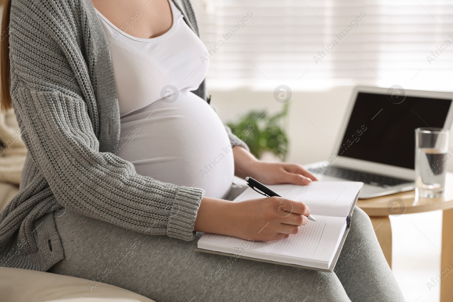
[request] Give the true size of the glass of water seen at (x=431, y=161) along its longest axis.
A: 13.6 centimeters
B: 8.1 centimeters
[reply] A
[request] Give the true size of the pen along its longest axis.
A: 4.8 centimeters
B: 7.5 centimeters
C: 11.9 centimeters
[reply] C
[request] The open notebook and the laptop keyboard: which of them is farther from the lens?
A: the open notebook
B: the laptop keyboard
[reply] B
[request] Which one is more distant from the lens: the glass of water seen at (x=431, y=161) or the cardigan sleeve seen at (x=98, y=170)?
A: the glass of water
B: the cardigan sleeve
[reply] A
